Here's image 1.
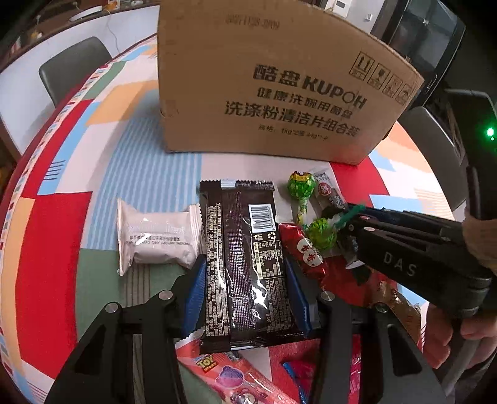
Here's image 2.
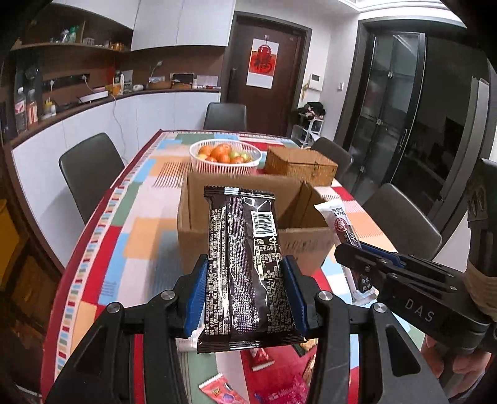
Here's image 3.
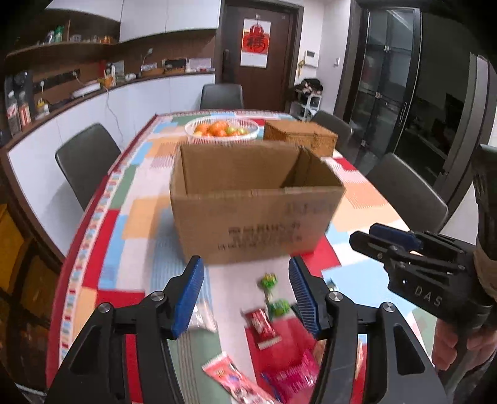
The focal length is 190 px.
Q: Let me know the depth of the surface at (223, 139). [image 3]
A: Roughly 0.513 metres.
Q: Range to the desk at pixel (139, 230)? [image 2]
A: Roughly 0.387 metres.
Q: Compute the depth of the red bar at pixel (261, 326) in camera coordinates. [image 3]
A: About 0.219 metres.
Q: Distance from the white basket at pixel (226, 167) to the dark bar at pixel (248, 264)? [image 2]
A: Just about 0.466 metres.
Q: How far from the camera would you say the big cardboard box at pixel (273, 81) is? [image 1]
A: Around 0.112 metres.
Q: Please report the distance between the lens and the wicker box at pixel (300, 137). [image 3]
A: Depth: 0.565 metres.
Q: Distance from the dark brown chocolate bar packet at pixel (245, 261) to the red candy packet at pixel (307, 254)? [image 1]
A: Just about 0.042 metres.
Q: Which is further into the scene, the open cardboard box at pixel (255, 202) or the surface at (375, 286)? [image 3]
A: The surface at (375, 286) lies farther out.
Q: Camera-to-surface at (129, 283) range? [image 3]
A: It's about 0.256 metres away.
